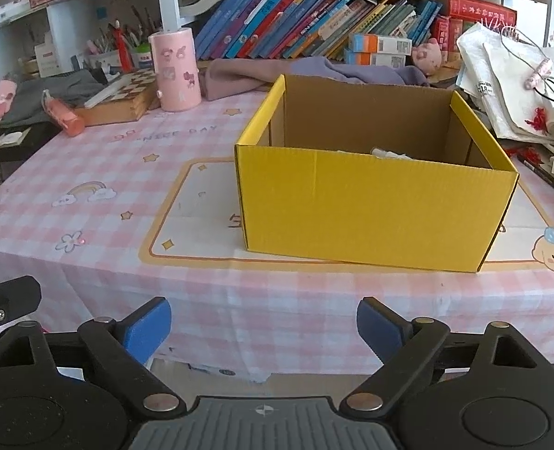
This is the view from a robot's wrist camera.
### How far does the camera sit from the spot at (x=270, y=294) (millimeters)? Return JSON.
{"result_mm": 310}

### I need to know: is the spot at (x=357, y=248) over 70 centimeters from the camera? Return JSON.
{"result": false}

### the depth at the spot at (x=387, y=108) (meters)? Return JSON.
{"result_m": 0.422}

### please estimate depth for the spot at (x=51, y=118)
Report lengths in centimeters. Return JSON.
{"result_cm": 59.5}

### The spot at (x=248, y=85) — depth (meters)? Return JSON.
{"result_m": 0.698}

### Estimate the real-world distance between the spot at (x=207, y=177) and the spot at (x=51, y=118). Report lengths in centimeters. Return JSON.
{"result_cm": 43.9}

